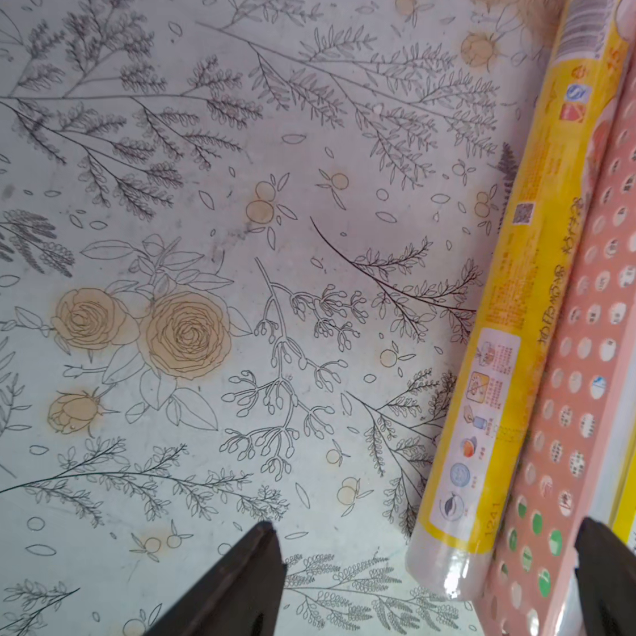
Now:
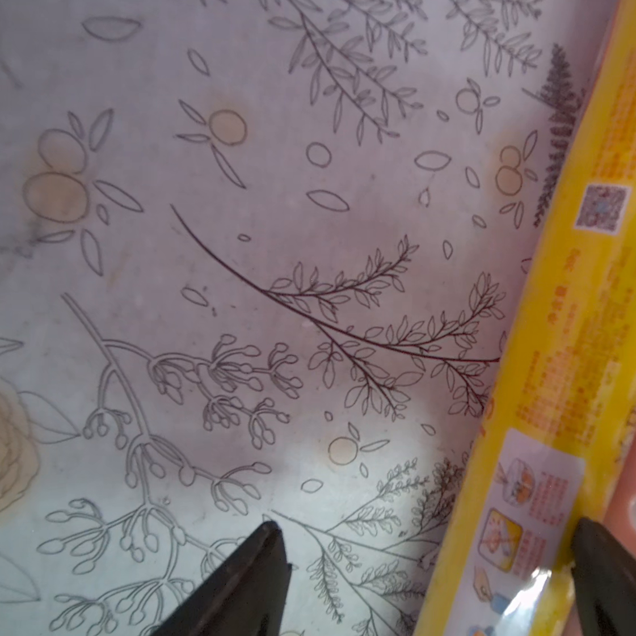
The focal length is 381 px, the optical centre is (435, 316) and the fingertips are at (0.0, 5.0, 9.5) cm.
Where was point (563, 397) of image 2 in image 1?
[508, 305]
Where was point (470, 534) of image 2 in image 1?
[462, 391]
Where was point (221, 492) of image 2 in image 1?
[319, 376]
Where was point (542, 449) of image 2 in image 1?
[498, 333]
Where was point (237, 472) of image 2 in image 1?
[329, 365]
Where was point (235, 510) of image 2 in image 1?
[326, 388]
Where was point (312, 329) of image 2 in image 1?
[374, 284]
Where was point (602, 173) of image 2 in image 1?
[523, 198]
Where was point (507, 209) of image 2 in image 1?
[481, 224]
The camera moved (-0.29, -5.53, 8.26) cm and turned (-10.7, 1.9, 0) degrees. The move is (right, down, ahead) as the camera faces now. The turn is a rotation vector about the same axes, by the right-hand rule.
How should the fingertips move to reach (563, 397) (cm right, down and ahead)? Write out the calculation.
Same point in image 1: (508, 305)
Lens distortion: small
Corrected for the turn = (508, 305) rotated by (10.7, -1.9, 0) degrees = (496, 233)
Disparity in y = 233 - 397 = -164 px
Pixels from centre = 233 - 316 = -83 px
Depth = (focal length * move down - pixels from centre * move ahead) / disparity = (381 * (-5.53) - (-83) * 8.26) / (-164) = (-2106.93 - (-685.58)) / (-164) = -1421.35 / (-164) = 8.7 cm
Right of the camera = (x - centre x) * depth / focal length = (563 - 435) * 8.7 / 381 = 2.9 cm
Down from the camera = (y - centre y) * depth / focal length = (397 - 316) * 8.7 / 381 = 1.8 cm
From the fingertips = (right, down, depth) - fingertips = (2.9, 1.8, 8.7) - (0.0, 5.0, 9.5) = (2.9, -3.2, -0.8) cm
Is that point where the fingertips would close? no
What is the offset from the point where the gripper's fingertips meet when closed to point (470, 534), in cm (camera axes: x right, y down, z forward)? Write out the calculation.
Same point in image 1: (462, 391)
Lens distortion: small
Corrected for the turn = (462, 391) rotated by (10.7, -1.9, 0) degrees = (449, 319)
Disparity in y = 319 - 534 = -215 px
Pixels from centre = 319 - 316 = 3 px
Depth = (focal length * move down - pixels from centre * move ahead) / disparity = (381 * (-5.53) - 3 * 8.26) / (-215) = (-2106.93 - 24.78) / (-215) = -2131.71 / (-215) = 9.9 cm
Right of the camera ≈ 0.9 cm
Down from the camera ≈ 5.3 cm
From the fingertips = (right, down, depth) - fingertips = (0.9, 5.3, 9.9) - (0.0, 5.0, 9.5) = (0.9, 0.3, 0.4) cm
Is that point where the fingertips would close? yes
